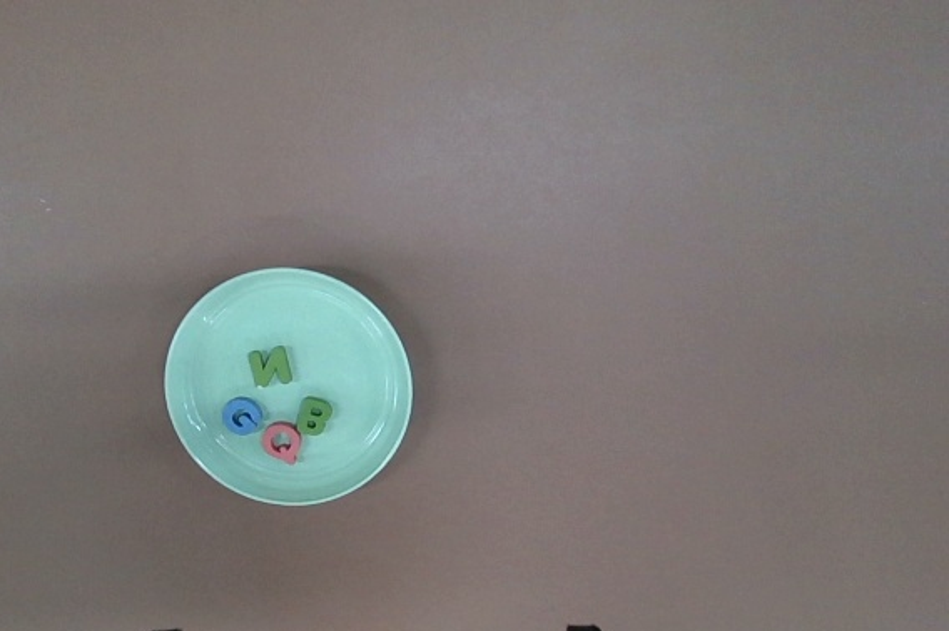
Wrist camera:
What's the z-distance of the green plate at (350, 363) from the camera (cm)? Digits only.
Answer:
53.4
Would the green plate at (350, 363) go between two walls 30 centimetres apart? Yes or no?
Answer:
Yes
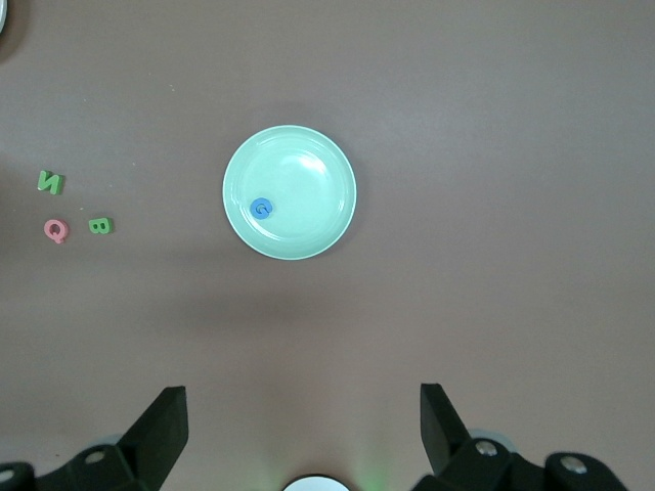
What's the z-distance of the green plate at (290, 188) from the camera (cm)? Digits only.
Answer:
60.5
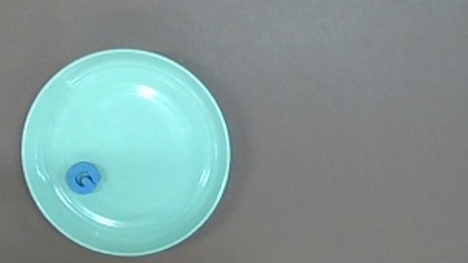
What's the z-distance of the green plate at (127, 143) from the camera (cm)? Digits only.
Answer:
58.6
